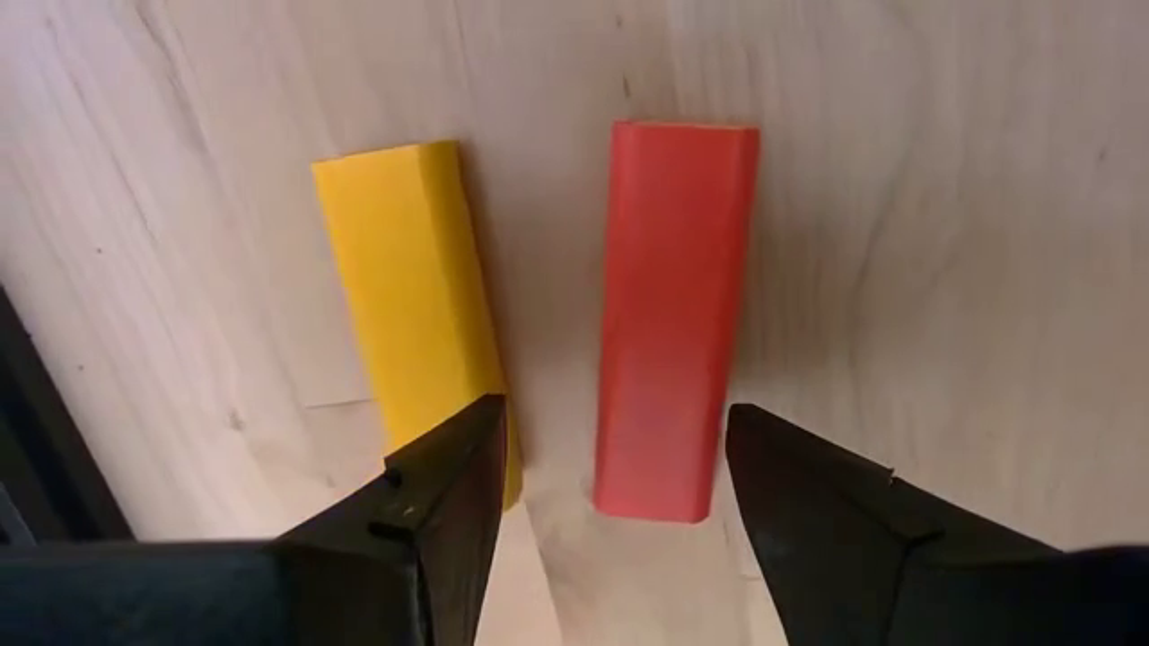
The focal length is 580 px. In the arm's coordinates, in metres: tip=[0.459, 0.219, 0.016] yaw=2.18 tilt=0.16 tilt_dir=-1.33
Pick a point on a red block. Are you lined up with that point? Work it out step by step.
Red block: at (674, 314)
Going straight down, the gripper lands at: (632, 430)
Offset right in the image ~ 0.007 m
Offset up in the image ~ 0.023 m
Image right, in the arm's axes = (cos(yaw), sin(yaw)) = (cos(2.18), sin(2.18)) = (-0.572, 0.820)
Image up, in the arm's axes = (-sin(yaw), cos(yaw)) = (-0.820, -0.572)
Move = offset right * image right + offset up * image up = 0.007 * (-0.572, 0.820) + 0.023 * (-0.820, -0.572) = (-0.023, -0.007) m
Target = tip + move = (0.459, 0.219) + (-0.023, -0.007) = (0.436, 0.212) m
Length of the move = sqrt((-0.023)**2 + (-0.007)**2) = 0.024 m
Lined up (within 0.02 m)? 0.024 >= 0.02, so no
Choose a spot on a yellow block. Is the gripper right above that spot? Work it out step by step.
Yellow block: at (417, 286)
Going straight down, the gripper lands at: (632, 430)
Offset right in the image ~ -0.039 m
Offset up in the image ~ 0.027 m
Image right, in the arm's axes = (cos(yaw), sin(yaw)) = (cos(2.18), sin(2.18)) = (-0.572, 0.820)
Image up, in the arm's axes = (-sin(yaw), cos(yaw)) = (-0.820, -0.572)
Move = offset right * image right + offset up * image up = -0.039 * (-0.572, 0.820) + 0.027 * (-0.820, -0.572) = (0.000, -0.047) m
Target = tip + move = (0.459, 0.219) + (0.000, -0.047) = (0.459, 0.172) m
Length of the move = sqrt(0.000**2 + (-0.047)**2) = 0.047 m
Lined up (within 0.02 m)? 0.047 >= 0.02, so no
